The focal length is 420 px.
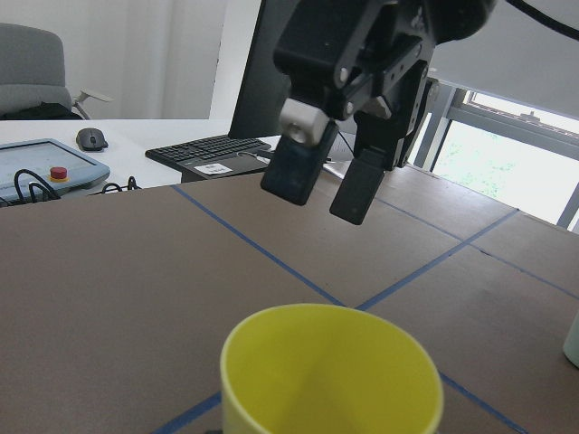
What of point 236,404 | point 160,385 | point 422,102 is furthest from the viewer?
point 160,385

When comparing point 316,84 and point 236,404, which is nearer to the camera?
point 236,404

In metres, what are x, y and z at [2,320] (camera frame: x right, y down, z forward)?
(-0.262, 0.093, 0.382)

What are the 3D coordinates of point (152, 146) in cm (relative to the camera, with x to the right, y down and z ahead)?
(-38.1, -20.2, 116.6)

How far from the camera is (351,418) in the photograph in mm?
192

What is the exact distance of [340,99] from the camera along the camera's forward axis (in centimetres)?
19.0

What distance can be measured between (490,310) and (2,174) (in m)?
0.86

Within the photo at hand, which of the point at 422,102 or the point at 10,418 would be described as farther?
the point at 10,418

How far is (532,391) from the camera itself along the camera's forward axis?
1.517 ft

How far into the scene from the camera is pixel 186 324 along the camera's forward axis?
0.43 m

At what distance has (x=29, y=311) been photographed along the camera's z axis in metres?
0.40

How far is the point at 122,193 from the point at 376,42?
1.796 ft

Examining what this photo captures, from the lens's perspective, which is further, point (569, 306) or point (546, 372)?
point (569, 306)

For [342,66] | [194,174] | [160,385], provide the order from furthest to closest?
1. [194,174]
2. [160,385]
3. [342,66]

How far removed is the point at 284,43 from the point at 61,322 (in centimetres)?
34.8

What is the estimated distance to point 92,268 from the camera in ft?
1.57

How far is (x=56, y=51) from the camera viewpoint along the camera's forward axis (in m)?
1.92

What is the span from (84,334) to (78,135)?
0.82m

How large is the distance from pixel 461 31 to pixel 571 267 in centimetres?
76.5

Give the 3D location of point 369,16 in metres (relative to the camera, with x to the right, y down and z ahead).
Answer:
(0.035, -0.088, 0.182)

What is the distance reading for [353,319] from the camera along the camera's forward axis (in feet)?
0.65

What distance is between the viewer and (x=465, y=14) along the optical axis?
228 millimetres

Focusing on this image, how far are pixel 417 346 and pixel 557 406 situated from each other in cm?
38.5
